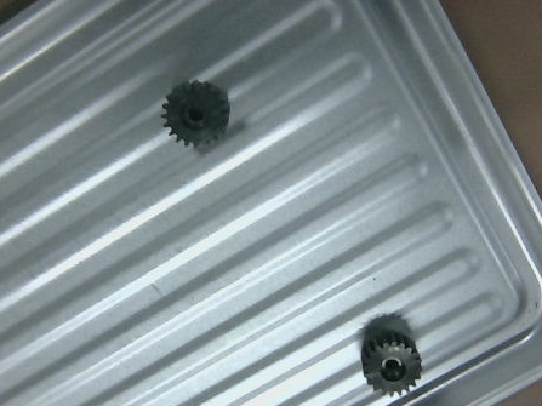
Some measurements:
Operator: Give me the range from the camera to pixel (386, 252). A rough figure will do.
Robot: approximately 21 cm
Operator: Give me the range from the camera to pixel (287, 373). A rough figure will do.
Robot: approximately 22 cm
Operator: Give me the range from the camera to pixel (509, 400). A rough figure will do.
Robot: approximately 22 cm
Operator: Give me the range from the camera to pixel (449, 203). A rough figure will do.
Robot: approximately 20 cm
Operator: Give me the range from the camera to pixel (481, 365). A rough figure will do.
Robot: approximately 21 cm
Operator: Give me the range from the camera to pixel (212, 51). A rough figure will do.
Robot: approximately 19 cm
